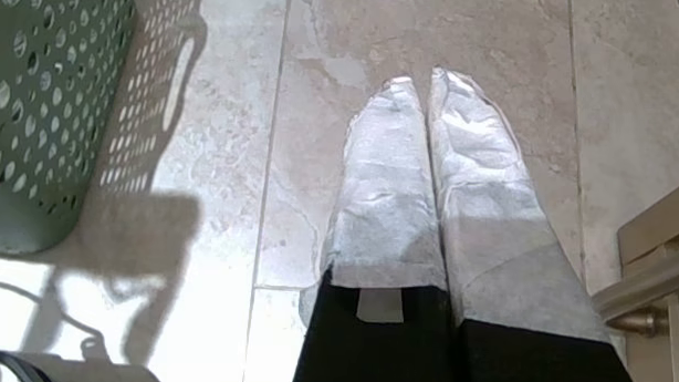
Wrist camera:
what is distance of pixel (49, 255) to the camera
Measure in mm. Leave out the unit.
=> 713
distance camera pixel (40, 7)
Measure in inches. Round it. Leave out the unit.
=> 20
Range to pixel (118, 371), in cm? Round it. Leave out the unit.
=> 68
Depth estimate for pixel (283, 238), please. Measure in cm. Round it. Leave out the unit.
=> 72
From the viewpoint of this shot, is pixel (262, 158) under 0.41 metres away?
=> no
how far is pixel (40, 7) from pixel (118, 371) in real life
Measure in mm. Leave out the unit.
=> 344
